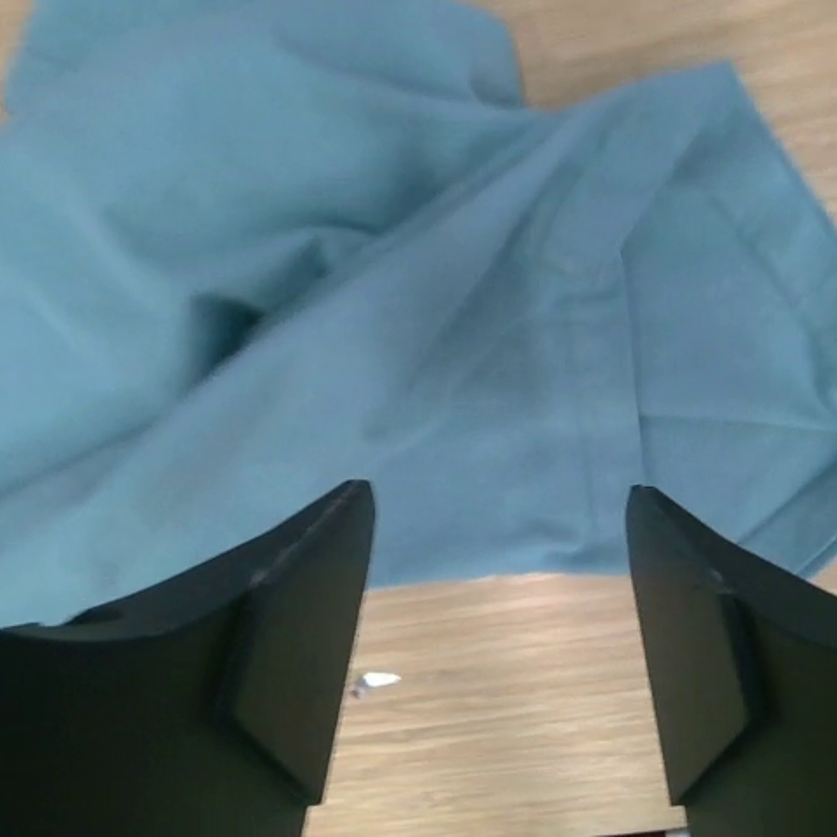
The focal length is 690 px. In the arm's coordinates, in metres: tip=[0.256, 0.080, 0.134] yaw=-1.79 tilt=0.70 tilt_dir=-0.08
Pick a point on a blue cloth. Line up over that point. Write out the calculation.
Blue cloth: pixel (279, 251)
Where the gripper would land: (538, 406)
Error right in the image: about -0.086 m
Error up in the image: about 0.058 m
Image right, in the arm's axes = (cos(yaw), sin(yaw)) = (cos(-1.79), sin(-1.79)) = (-0.217, -0.976)
Image up, in the arm's axes = (-sin(yaw), cos(yaw)) = (0.976, -0.217)
Move = error right * image right + error up * image up = -0.086 * (-0.217, -0.976) + 0.058 * (0.976, -0.217) = (0.075, 0.071) m
Target = tip + move = (0.256, 0.080) + (0.075, 0.071) = (0.331, 0.151) m
Distance to move = sqrt(0.075^2 + 0.071^2) = 0.103 m
Lined up before the move (within 0.02 m)? 0.103 >= 0.02, so no
